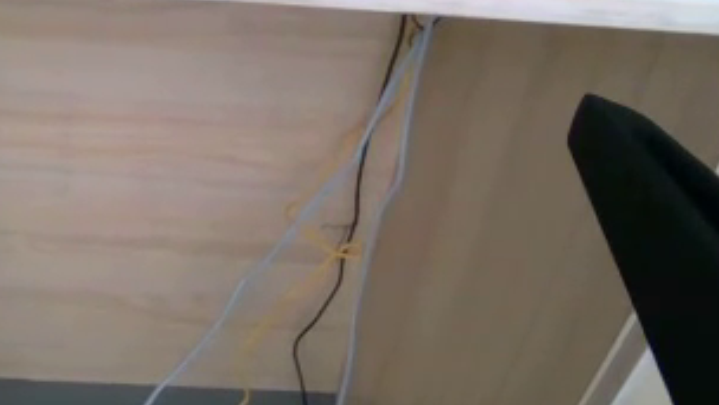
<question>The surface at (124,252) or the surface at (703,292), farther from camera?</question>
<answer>the surface at (124,252)</answer>
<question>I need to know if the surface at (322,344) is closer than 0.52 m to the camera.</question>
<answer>no</answer>
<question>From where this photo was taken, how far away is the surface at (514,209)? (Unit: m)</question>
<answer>0.647 m</answer>
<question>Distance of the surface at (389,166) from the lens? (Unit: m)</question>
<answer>0.950 m</answer>
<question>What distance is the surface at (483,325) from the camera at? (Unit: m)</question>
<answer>0.699 m</answer>
